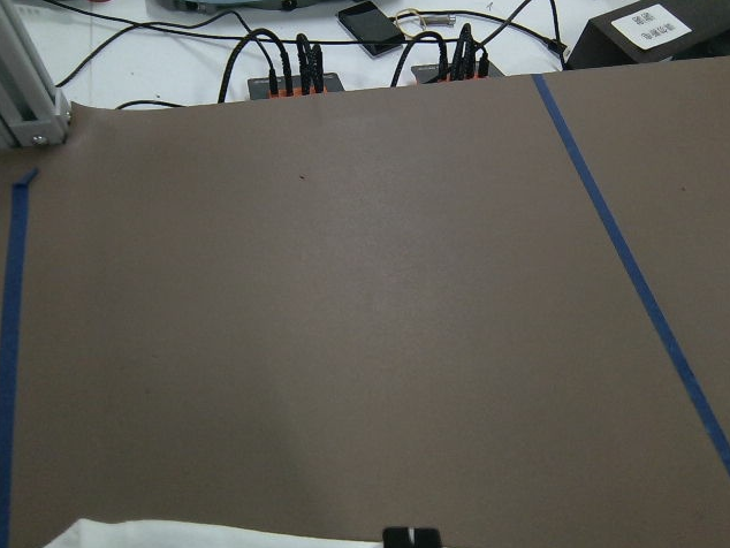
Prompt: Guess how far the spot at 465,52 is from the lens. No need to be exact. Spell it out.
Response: Twenty-one inches

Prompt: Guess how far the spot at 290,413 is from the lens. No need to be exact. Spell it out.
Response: Twelve inches

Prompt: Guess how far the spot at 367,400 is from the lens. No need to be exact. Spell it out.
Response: Twelve inches

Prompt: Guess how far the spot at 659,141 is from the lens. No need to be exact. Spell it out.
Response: Seventeen inches

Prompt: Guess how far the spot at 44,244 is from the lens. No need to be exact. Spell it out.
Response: Thirteen inches

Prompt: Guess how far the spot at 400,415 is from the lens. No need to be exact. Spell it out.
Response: Twelve inches

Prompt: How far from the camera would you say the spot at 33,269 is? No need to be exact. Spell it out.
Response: Thirteen inches

